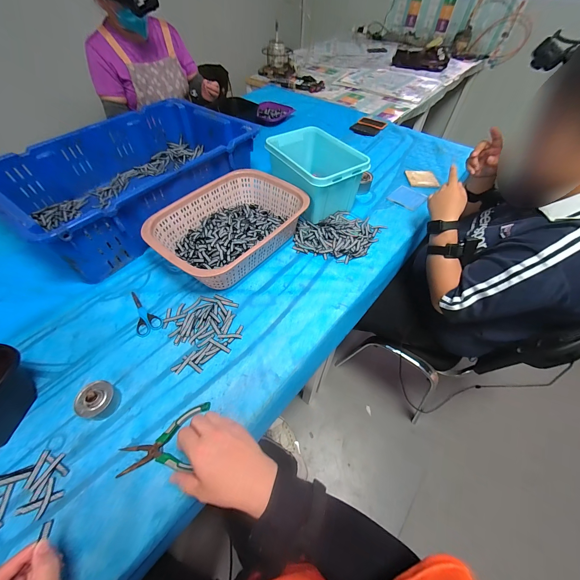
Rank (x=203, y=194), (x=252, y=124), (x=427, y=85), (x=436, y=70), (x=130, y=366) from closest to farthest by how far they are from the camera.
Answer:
1. (x=130, y=366)
2. (x=203, y=194)
3. (x=252, y=124)
4. (x=427, y=85)
5. (x=436, y=70)

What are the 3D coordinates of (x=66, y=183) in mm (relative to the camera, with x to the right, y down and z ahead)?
(-732, -350, 852)

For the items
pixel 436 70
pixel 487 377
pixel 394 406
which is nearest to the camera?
pixel 487 377

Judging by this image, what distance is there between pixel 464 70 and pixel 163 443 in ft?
8.000

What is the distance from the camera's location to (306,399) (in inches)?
45.78

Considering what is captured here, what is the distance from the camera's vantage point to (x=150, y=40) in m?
1.207

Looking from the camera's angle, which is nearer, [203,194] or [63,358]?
[63,358]

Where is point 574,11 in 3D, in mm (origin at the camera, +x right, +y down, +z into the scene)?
(1676, -1641, 1535)

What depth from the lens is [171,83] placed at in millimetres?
1327

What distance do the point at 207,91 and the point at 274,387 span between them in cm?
140.4

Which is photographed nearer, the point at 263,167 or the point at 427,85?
the point at 263,167

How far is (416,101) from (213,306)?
1546 mm

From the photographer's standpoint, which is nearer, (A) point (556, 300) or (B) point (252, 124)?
(A) point (556, 300)

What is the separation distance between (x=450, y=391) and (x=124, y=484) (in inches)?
45.10

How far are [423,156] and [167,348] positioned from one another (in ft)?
3.671

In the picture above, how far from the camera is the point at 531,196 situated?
62.9 centimetres

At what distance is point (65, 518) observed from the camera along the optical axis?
0.386 meters

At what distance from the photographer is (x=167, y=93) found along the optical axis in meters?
1.333

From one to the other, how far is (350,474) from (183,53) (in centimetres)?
211.3

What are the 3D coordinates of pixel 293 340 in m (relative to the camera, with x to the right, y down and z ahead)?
(0.008, 0.107, 0.551)

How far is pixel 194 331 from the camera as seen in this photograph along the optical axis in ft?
1.849

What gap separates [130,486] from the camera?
407 mm

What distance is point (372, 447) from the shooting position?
3.528ft
